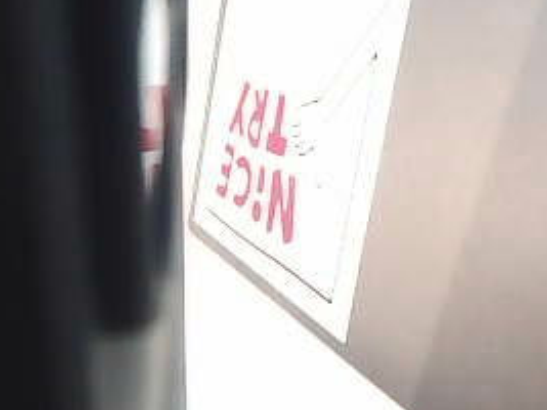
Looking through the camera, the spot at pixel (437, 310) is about 188 mm away.
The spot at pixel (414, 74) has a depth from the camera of 196 mm.
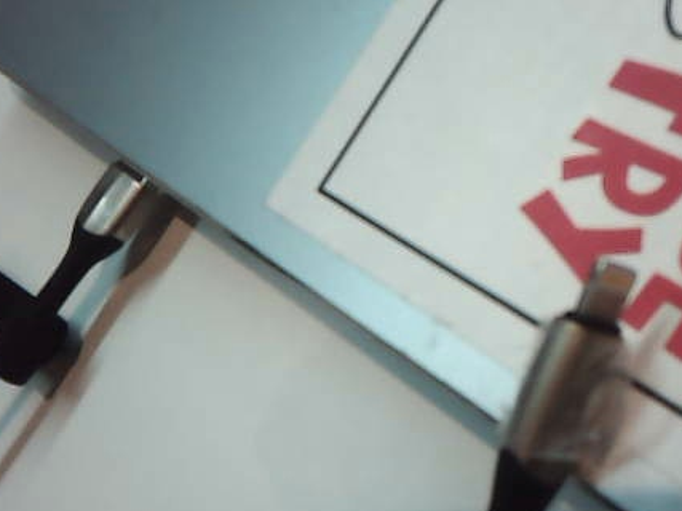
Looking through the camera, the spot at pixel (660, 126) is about 96 mm away.
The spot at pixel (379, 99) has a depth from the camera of 123 mm.
